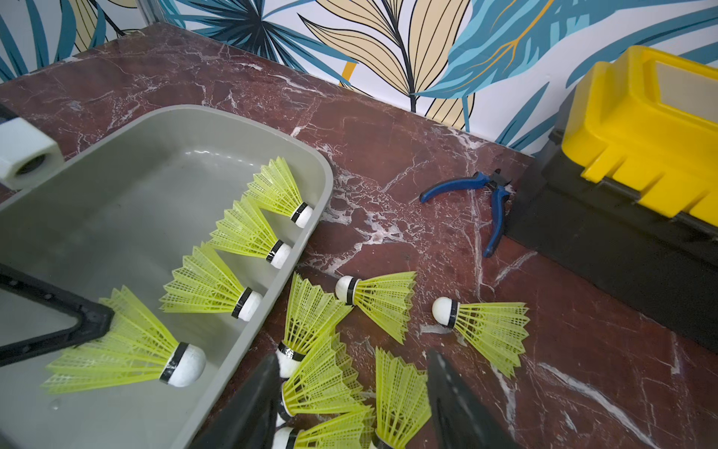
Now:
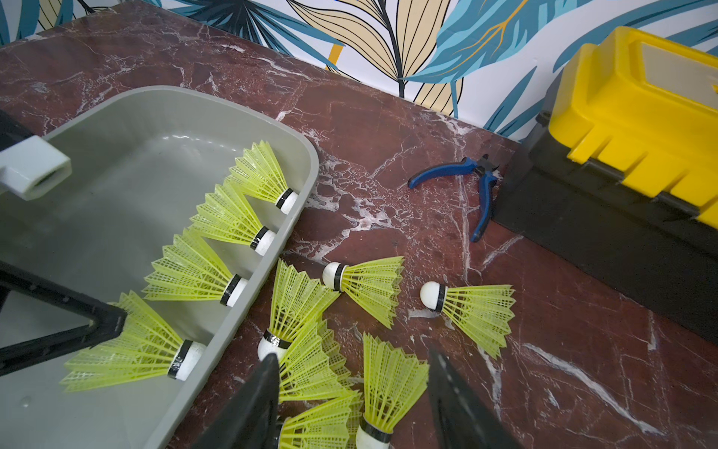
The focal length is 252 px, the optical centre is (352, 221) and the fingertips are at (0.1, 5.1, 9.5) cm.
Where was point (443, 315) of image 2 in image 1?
[455, 331]
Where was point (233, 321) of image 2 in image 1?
[251, 333]
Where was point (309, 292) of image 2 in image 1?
[323, 306]
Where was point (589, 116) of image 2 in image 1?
[603, 136]
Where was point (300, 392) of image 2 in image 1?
[314, 405]
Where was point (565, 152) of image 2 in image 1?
[579, 170]
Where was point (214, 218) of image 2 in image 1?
[232, 233]
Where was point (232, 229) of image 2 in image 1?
[249, 243]
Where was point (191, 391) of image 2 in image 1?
[211, 401]
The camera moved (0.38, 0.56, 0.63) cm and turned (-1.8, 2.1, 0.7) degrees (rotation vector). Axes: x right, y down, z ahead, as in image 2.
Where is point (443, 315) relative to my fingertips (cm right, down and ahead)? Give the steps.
Same point in image 1: (455, 331)
Lens distortion: small
Corrected for the turn = (455, 331) rotated by (1.8, -2.1, -0.7) degrees = (444, 319)
Shift in y = 319 − 315 = 4 px, too small to triangulate
Estimated depth ≈ 26.5 cm
Right of the camera ≈ 9.5 cm
Down from the camera ≈ 9.2 cm
From the fingertips = (right, down, depth) − fingertips = (9.5, 9.2, 26.5) − (0.1, 5.1, 9.5) = (9.4, 4.1, 17.0) cm
Between the fingers? no
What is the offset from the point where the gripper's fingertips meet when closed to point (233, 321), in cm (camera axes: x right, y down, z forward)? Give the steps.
Same point in image 1: (251, 333)
Lens distortion: small, but non-square pixels can throw off triangulation
Estimated depth ≈ 18.2 cm
Right of the camera ≈ -8.6 cm
Down from the camera ≈ 6.7 cm
From the fingertips = (right, down, depth) − fingertips = (-8.6, 6.7, 18.2) − (0.1, 5.1, 9.5) = (-8.7, 1.6, 8.7) cm
Between the fingers? no
